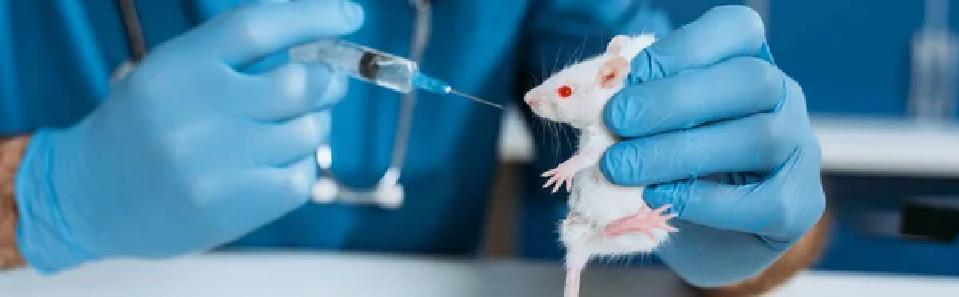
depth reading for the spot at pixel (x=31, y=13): 0.763 meters
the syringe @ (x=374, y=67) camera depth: 0.587 meters
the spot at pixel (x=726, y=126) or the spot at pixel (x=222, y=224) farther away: the spot at pixel (x=222, y=224)
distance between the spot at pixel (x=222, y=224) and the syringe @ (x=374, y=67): 0.107 meters
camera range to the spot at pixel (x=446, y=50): 0.757 meters
